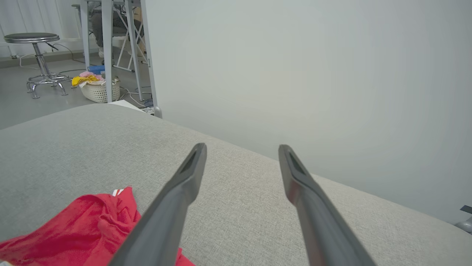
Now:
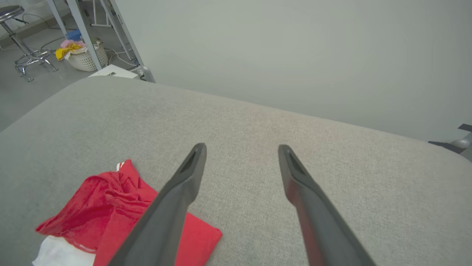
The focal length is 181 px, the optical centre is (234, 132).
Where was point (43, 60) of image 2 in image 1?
[57, 83]
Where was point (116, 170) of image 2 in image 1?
[113, 195]
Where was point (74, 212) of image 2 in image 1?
[51, 236]
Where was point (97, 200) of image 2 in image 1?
[84, 226]
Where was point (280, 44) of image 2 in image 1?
[293, 107]
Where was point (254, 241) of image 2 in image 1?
out of view
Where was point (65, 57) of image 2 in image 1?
[80, 85]
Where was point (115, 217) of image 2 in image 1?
[98, 253]
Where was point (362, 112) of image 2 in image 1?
[367, 184]
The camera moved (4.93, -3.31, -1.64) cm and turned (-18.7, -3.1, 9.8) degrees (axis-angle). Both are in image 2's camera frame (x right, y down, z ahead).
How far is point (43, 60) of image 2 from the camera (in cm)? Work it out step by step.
Same point in image 1: (57, 83)
Lens distortion: too large to triangulate
Depth by eye ≈ 156.5 cm
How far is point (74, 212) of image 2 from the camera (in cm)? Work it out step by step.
Same point in image 1: (51, 236)
Lens distortion: too large to triangulate
Depth by eye ≈ 22.8 cm
